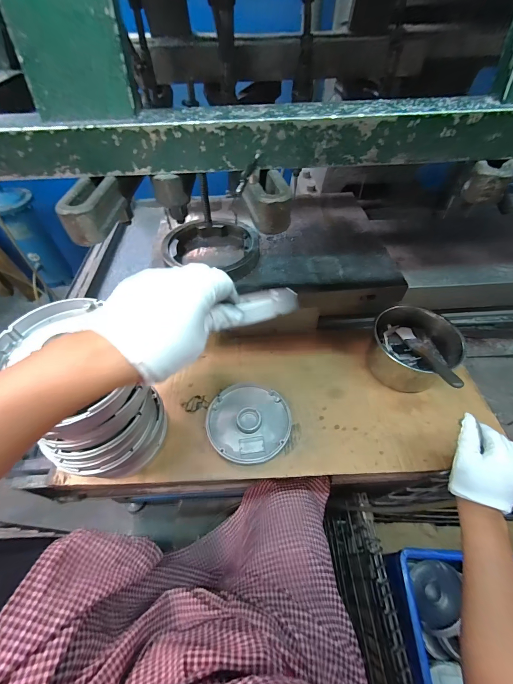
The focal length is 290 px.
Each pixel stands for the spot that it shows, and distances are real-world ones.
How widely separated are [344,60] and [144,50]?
29.6 cm

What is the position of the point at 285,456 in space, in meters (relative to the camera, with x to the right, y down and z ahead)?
(0.047, 0.187, 0.475)

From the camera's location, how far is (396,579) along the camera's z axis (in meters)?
0.70

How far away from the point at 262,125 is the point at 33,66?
6.33 inches

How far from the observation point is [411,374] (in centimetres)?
50.3

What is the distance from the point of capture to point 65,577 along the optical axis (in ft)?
1.26

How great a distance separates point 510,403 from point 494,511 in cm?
26.9

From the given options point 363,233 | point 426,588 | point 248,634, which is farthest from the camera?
point 426,588

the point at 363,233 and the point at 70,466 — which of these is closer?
the point at 70,466

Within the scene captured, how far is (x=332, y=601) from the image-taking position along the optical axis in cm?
45.1

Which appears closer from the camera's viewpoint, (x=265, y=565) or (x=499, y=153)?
(x=499, y=153)

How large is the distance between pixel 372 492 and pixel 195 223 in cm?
91.9

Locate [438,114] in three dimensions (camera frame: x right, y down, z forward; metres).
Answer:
(0.136, -0.170, 0.218)

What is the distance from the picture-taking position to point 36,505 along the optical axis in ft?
3.36

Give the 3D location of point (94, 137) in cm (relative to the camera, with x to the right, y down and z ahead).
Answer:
(-12.2, -15.4, 21.9)

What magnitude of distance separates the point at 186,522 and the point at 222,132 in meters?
1.14

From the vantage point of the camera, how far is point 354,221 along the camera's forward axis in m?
0.58

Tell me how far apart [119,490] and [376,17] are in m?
1.05

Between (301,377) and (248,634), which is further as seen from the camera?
(301,377)

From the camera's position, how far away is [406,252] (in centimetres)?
62.1

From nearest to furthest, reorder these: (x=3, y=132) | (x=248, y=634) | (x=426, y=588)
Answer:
(x=3, y=132) < (x=248, y=634) < (x=426, y=588)

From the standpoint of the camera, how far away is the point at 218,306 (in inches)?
9.80

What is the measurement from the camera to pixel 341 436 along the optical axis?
0.49 meters
